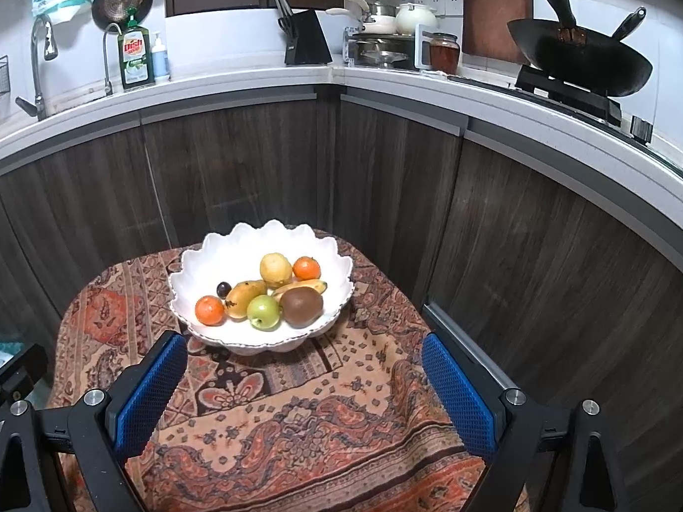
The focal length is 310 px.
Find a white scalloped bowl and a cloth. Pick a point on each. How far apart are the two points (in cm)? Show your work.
White scalloped bowl: pixel (226, 258), depth: about 54.6 cm
Cloth: pixel (331, 442), depth: about 30.0 cm
Gap across the image: about 26.7 cm
Depth gap = 54.6 - 30.0 = 24.6 cm
Straight-line distance = sqrt(gap across the image^2 + depth gap^2) = sqrt(26.7^2 + 24.6^2) = 36.3 cm
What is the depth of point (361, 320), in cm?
43.7
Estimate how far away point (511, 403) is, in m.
0.062
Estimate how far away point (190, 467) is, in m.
0.264
